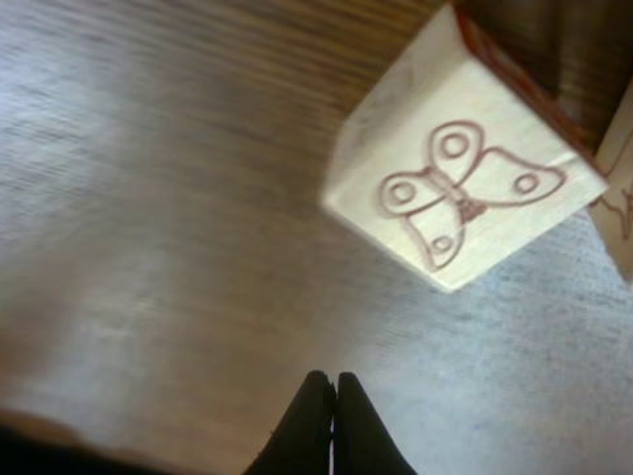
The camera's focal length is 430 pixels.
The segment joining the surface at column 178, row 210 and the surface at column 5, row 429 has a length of 22cm.
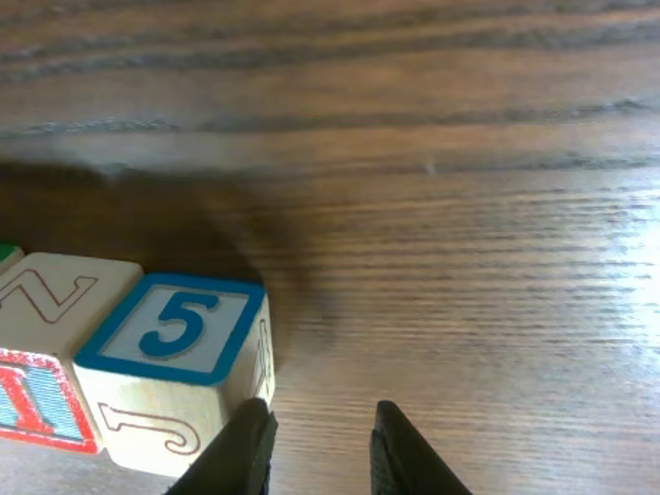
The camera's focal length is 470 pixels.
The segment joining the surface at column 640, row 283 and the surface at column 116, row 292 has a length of 10cm.
